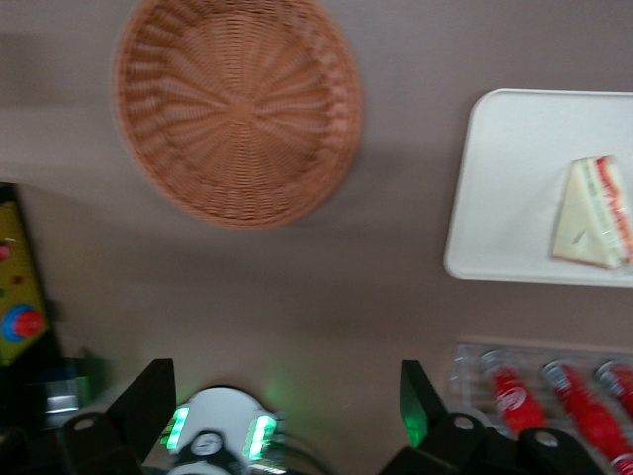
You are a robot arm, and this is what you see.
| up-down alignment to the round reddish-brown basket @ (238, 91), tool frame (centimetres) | up by 18.6 |
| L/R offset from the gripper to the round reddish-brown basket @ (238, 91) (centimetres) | left by 8.6 |
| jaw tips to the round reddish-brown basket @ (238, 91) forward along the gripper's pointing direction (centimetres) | 34.9 |
